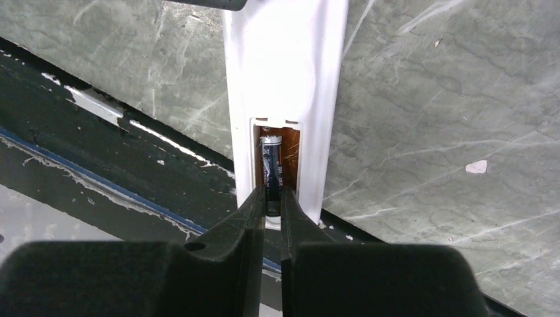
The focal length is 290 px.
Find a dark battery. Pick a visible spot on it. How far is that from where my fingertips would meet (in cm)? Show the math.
Where the fingertips would meet: at (274, 193), depth ~ 14.9 cm
Dark battery: at (271, 141), depth ~ 13.3 cm
Ahead = object depth - fingertip depth = 13.3 - 14.9 = -1.6 cm
Right of the fingertips ~ -0.1 cm
Down from the fingertips ~ -2.6 cm
Straight-line distance = sqrt(ahead**2 + right**2 + down**2) = sqrt((-1.6)**2 + (-0.1)**2 + (-2.6)**2) = 3.1 cm
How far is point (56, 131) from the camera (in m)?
0.181
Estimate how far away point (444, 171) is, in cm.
15.0
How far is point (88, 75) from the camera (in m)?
0.156
